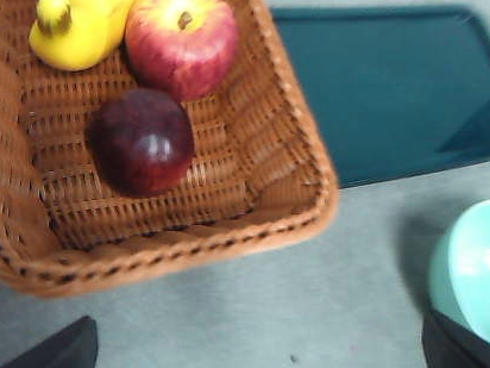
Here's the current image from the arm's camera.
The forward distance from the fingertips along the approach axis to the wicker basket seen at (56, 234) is 18 centimetres.
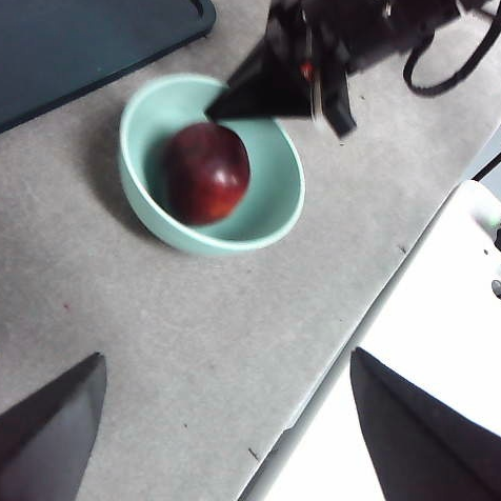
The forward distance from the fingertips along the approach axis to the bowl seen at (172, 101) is 22 centimetres.
